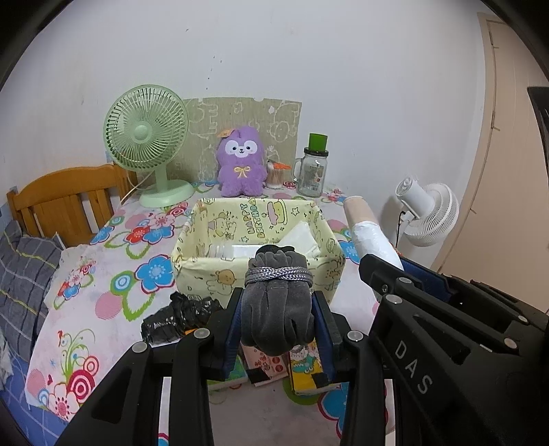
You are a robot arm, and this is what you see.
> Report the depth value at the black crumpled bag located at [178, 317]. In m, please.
It's about 0.215 metres away.
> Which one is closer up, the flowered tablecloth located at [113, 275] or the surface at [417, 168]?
The flowered tablecloth located at [113, 275] is closer.
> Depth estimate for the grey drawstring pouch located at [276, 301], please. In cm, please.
The grey drawstring pouch located at [276, 301] sits about 10.1 centimetres away.
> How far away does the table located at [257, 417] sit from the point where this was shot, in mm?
159 millimetres or so.
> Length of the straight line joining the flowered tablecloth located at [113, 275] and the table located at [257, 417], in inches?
Estimated: 12.8 inches.
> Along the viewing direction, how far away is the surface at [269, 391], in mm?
187 millimetres, roughly.
